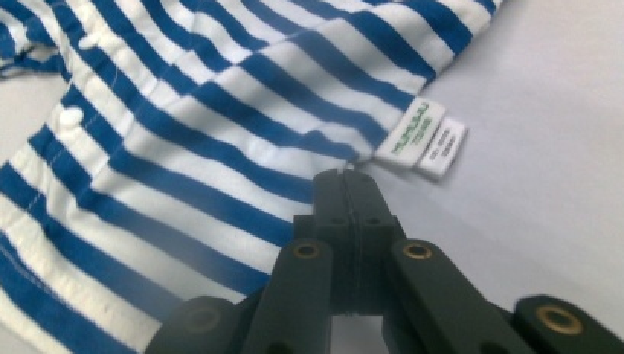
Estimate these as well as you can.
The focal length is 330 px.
- the spot at (232,74) observed depth: 5.2 in
- the spot at (202,131) distance from viewpoint: 5.3 in
- the spot at (380,244) range from camera: 3.0 in
- camera-to-spot at (402,81) distance: 5.2 in
- more distant of the spot at (487,196) / the spot at (99,133): the spot at (99,133)
- the spot at (406,322) distance from viewpoint: 2.6 in
- measured distance the spot at (402,81) to the spot at (232,74): 2.7 in
